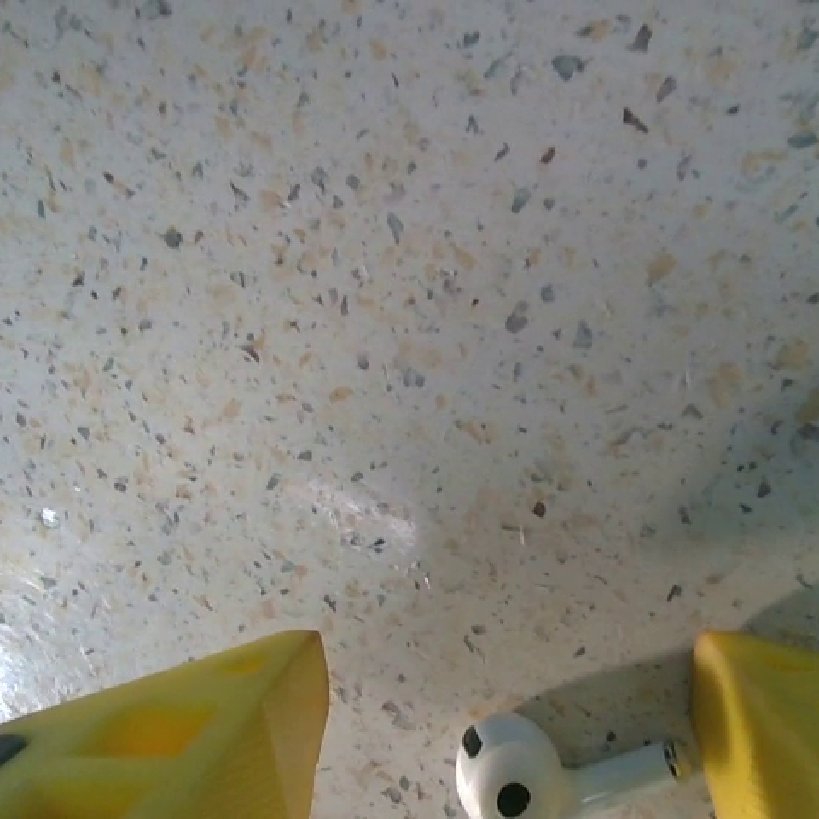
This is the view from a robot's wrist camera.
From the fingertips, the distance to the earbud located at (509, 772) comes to 0.7 inches.
